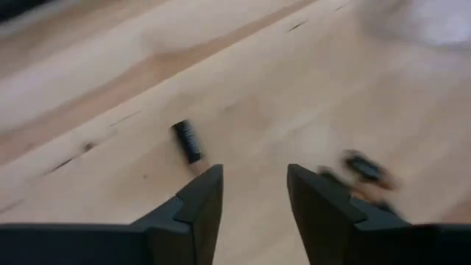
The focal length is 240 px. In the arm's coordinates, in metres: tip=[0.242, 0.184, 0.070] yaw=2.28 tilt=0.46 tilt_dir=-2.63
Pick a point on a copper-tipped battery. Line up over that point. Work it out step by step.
Copper-tipped battery: pixel (185, 135)
Spot straight below the gripper: (239, 169)
Error right in the image ~ -0.044 m
Error up in the image ~ 0.027 m
Image right, in the arm's axes = (cos(yaw), sin(yaw)) = (cos(2.28), sin(2.28)) = (-0.651, 0.759)
Image up, in the arm's axes = (-sin(yaw), cos(yaw)) = (-0.759, -0.651)
Move = error right * image right + error up * image up = -0.044 * (-0.651, 0.759) + 0.027 * (-0.759, -0.651) = (0.008, -0.051) m
Goal = tip + move = (0.242, 0.184) + (0.008, -0.051) = (0.250, 0.133) m
Length of the move = sqrt(0.008**2 + (-0.051)**2) = 0.052 m
Lined up to begin with (within 0.02 m)? 0.052 >= 0.02, so no
